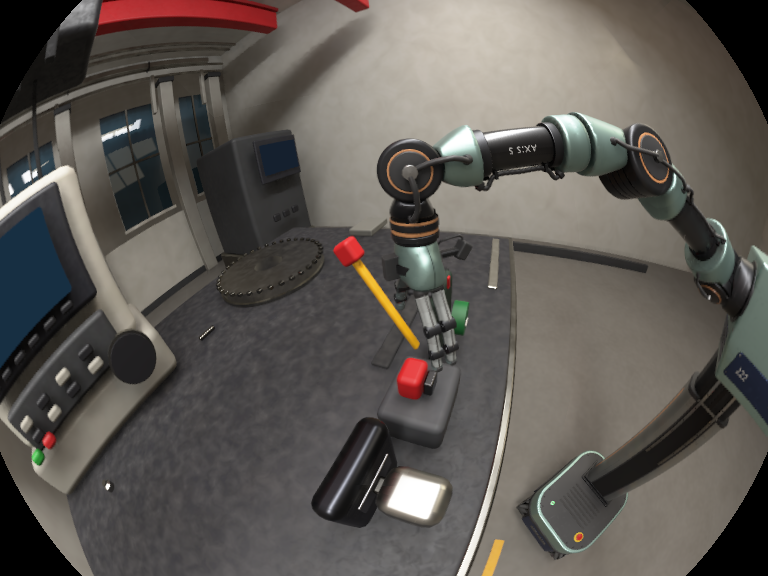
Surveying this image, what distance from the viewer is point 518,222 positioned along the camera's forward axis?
3.208m

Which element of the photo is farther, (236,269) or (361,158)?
(361,158)

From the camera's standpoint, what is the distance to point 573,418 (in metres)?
1.121

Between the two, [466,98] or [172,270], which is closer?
[466,98]

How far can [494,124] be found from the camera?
260.0 centimetres

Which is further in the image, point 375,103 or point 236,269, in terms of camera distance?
point 375,103

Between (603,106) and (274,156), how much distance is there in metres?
4.354

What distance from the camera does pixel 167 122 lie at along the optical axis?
2.305m

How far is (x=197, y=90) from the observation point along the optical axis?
10.036 feet

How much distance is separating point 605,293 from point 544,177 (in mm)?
1715

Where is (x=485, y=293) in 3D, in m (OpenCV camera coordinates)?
(0.428, 0.023, 1.003)

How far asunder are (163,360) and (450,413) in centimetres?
106.1

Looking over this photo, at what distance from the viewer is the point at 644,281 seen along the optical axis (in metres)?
2.035

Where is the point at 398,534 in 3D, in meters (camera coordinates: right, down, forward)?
(0.030, 0.512, 0.343)

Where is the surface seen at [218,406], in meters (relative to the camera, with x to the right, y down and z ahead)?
(-0.550, 0.394, 0.646)

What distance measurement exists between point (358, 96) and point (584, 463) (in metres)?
4.605

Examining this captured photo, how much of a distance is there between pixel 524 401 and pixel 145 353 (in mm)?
1950

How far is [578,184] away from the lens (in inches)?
98.33

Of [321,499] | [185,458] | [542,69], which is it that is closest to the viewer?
[321,499]

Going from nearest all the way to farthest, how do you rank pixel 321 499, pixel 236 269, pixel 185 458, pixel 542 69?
pixel 321 499 → pixel 185 458 → pixel 236 269 → pixel 542 69

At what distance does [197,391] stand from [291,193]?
3.239 metres

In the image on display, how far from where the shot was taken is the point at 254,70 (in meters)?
3.190

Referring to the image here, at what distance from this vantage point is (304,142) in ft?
12.555
